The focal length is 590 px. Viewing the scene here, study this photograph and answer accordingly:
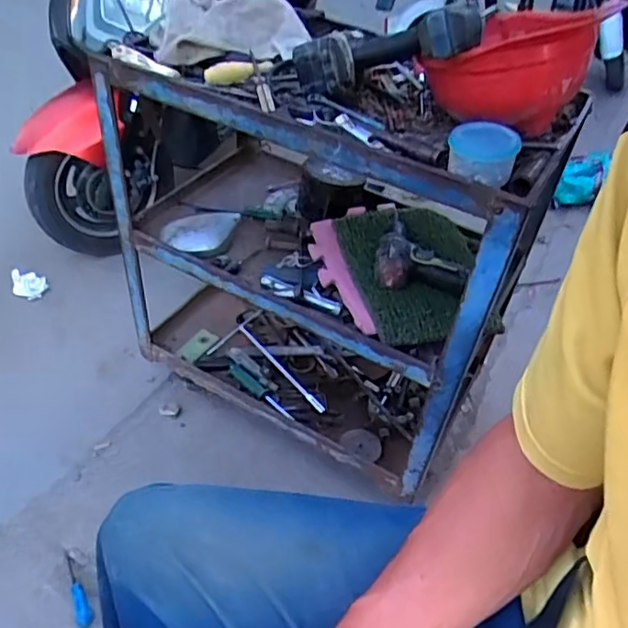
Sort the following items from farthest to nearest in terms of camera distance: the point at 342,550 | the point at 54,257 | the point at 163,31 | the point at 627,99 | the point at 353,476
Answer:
the point at 627,99, the point at 54,257, the point at 353,476, the point at 163,31, the point at 342,550

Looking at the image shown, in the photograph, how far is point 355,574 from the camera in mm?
495

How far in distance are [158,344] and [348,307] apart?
17.84 inches

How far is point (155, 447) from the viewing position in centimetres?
119.4

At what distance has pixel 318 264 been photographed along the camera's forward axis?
1003 millimetres

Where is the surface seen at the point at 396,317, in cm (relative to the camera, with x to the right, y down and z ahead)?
(12.5, 0.5, 90.2)

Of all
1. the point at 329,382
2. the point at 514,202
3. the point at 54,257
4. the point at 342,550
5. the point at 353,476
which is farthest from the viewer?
the point at 54,257

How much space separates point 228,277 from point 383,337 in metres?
0.28

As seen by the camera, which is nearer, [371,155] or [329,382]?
[371,155]

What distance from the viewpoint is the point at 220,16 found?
0.88 metres

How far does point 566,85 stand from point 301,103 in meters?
0.34

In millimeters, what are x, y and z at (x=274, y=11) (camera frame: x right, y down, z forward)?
(-62, -478, 931)

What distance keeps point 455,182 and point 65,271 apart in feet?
3.60

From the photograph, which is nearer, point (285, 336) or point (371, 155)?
point (371, 155)

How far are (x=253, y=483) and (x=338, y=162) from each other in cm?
62.1

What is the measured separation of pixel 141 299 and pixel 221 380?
234mm

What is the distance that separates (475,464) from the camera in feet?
1.44

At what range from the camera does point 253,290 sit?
0.98 metres

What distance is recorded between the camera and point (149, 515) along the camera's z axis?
541 millimetres

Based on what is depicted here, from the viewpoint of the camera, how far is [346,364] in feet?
4.08

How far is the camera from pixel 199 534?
0.52 meters

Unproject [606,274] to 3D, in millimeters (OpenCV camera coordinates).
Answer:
(148, -20, 299)

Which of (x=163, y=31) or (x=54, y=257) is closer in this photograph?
(x=163, y=31)
